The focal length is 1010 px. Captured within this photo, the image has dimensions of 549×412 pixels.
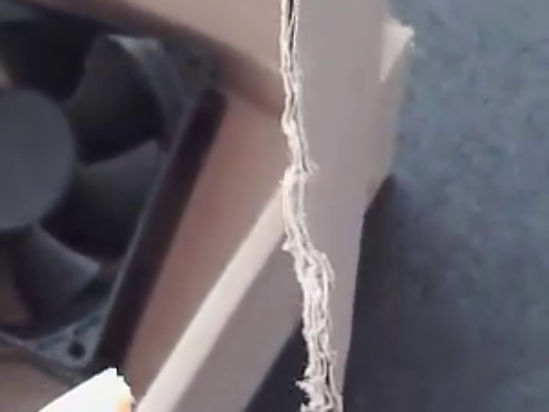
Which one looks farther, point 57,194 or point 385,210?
point 385,210

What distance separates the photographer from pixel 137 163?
0.266 m

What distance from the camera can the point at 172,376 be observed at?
7.35 inches

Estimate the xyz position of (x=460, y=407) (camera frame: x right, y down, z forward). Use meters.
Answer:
(0.050, 0.055, 0.266)

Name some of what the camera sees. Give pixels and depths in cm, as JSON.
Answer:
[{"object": "fan", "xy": [13, 194], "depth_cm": 25.9}]

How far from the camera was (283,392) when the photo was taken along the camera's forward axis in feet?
0.887

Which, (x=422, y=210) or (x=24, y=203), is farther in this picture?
(x=422, y=210)

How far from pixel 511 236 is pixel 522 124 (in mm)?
35

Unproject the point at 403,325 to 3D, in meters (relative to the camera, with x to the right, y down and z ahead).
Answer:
(0.035, 0.033, 0.275)

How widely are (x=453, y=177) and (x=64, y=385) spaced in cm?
12.6

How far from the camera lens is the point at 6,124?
0.871 feet

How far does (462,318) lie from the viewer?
0.901 ft

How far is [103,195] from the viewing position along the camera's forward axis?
265 mm

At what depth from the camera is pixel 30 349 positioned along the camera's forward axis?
0.801 ft

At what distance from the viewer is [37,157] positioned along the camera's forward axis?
26.2 cm

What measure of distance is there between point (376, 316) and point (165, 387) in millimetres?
103

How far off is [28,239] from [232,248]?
0.060m

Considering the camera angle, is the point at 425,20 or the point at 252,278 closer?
the point at 252,278
